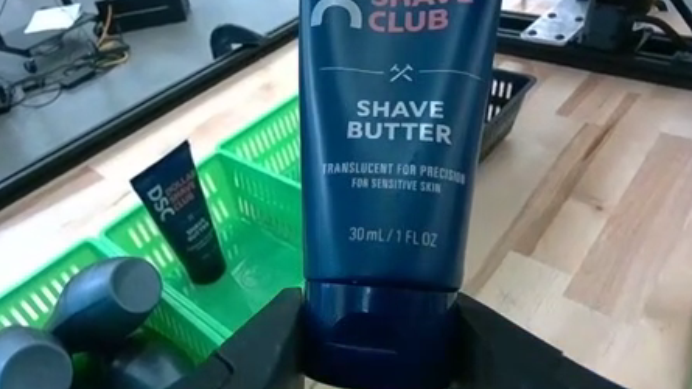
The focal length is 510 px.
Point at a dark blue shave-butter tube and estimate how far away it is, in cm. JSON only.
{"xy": [398, 95], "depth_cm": 8.6}
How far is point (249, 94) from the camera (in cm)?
57.7
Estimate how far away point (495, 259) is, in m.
0.348
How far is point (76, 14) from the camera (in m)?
3.279
